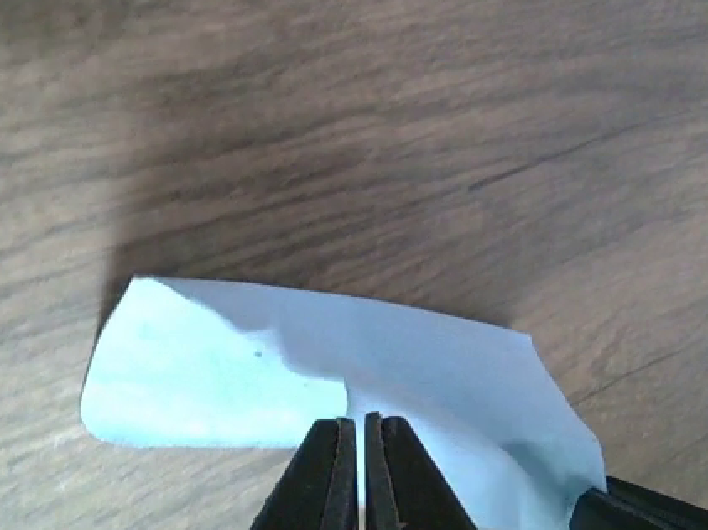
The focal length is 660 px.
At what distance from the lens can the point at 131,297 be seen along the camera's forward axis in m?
0.164

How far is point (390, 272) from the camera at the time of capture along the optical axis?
0.656 ft

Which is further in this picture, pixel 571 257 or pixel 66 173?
pixel 571 257

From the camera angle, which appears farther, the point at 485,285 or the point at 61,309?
the point at 485,285

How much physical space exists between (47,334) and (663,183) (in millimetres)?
215

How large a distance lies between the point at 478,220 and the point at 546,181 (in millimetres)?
29

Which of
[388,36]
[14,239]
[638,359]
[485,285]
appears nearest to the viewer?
[14,239]

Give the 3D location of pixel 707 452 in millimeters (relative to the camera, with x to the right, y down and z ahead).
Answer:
(172, 91, 323)

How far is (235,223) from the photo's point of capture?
6.77 inches

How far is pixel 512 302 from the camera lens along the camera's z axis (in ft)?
0.749

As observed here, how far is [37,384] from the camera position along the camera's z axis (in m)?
0.162

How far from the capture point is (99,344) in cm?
16.5

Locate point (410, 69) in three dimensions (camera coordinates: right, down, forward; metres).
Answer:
(0.016, -0.055, 0.180)

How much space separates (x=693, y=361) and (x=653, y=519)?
15.7 cm

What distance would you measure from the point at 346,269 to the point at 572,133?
0.299 feet

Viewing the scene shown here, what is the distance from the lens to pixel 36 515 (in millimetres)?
173

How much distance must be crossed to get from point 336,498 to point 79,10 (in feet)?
0.392

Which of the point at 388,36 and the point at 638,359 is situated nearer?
the point at 388,36

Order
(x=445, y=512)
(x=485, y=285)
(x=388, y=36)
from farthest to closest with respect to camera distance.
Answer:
1. (x=485, y=285)
2. (x=388, y=36)
3. (x=445, y=512)

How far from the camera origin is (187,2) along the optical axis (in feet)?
0.485

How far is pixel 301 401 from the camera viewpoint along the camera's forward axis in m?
0.189

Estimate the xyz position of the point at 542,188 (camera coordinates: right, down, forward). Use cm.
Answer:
(6.3, -2.6, 21.8)

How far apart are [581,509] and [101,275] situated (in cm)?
13.4
